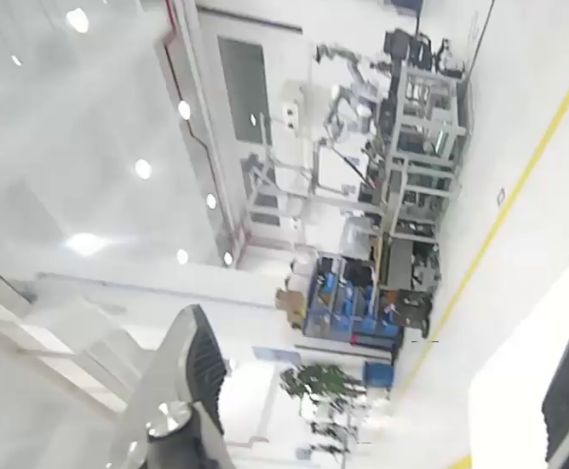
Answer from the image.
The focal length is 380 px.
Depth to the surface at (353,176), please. 5.118 meters
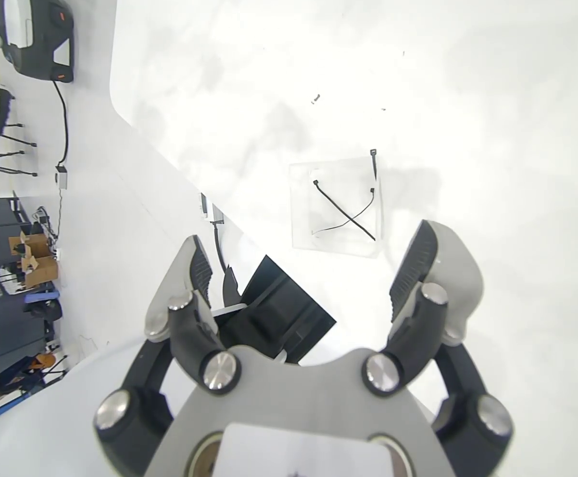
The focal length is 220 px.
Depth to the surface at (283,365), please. 0.062 meters
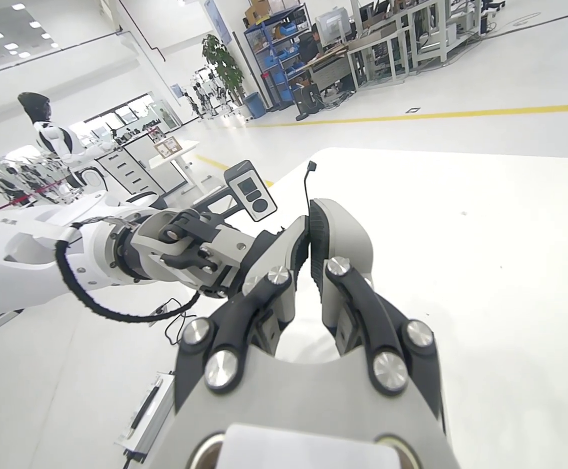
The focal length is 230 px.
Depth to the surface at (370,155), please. 0.577 meters
